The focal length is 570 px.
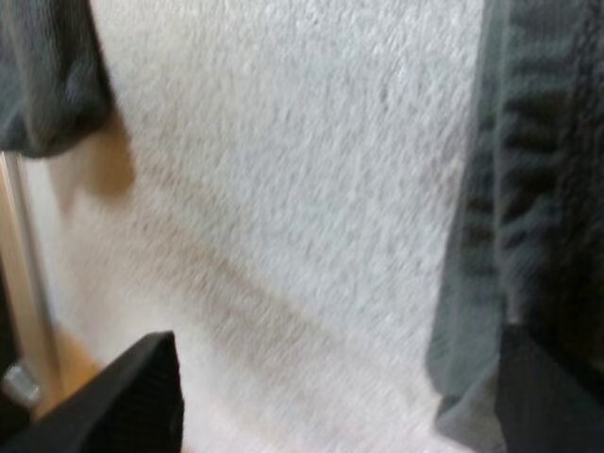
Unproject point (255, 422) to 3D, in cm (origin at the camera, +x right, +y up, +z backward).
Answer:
(-2.6, -9.2, -28.5)

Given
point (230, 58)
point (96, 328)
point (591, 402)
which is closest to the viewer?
point (591, 402)

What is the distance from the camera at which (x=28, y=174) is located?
43.3 cm

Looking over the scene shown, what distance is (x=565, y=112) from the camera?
0.135m

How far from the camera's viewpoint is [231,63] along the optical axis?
0.741ft

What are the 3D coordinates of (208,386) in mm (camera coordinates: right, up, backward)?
(-54, -82, -311)

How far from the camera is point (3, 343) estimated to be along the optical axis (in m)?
0.568

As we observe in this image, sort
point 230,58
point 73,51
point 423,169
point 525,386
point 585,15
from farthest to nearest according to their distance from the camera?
point 73,51, point 230,58, point 423,169, point 585,15, point 525,386

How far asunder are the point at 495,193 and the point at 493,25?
0.042m

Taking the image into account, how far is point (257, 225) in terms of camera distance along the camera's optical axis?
0.792 feet

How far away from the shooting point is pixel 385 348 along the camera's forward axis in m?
0.204

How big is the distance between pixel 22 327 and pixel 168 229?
31.6 centimetres

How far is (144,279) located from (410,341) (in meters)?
0.191

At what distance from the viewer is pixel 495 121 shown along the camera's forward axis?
0.147 m

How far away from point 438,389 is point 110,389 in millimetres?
129

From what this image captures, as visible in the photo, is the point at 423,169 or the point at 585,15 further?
the point at 423,169

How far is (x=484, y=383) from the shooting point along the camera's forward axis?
16.3 centimetres

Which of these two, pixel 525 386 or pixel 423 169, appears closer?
pixel 525 386

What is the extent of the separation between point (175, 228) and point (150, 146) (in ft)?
0.141

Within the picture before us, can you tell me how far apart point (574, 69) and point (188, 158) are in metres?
0.179

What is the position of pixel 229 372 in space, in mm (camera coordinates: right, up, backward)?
(-40, -69, -291)

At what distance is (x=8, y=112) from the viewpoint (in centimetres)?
30.5

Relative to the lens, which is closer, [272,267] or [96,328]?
[272,267]
